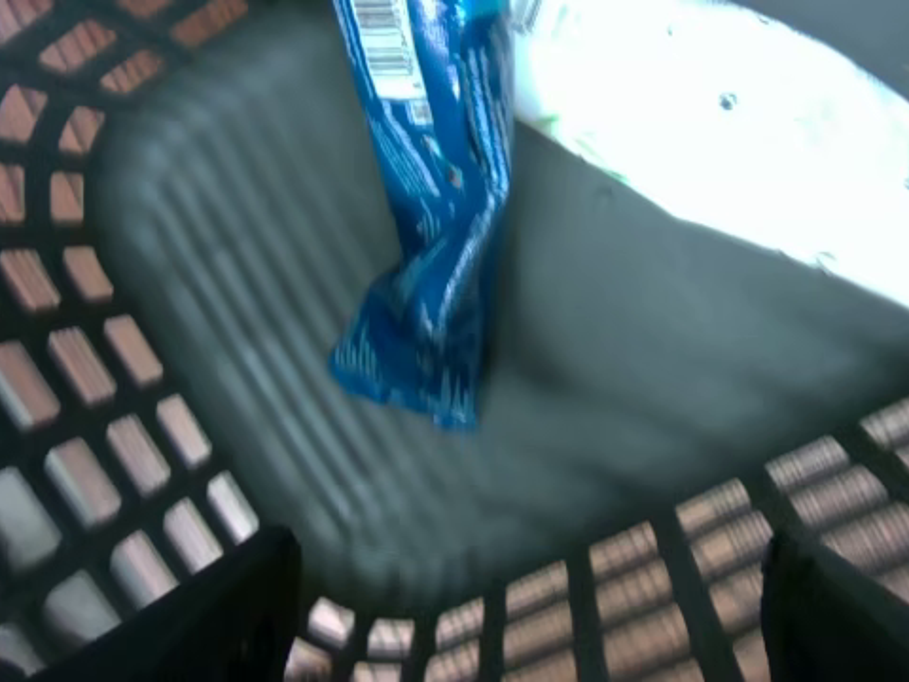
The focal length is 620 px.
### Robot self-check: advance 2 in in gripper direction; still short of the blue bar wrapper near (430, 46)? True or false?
true

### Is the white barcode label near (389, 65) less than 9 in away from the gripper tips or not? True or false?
true

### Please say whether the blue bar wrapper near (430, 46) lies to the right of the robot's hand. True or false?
false

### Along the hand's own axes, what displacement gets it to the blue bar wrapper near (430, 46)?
0.9 in left, 2.8 in up, 4.1 in forward

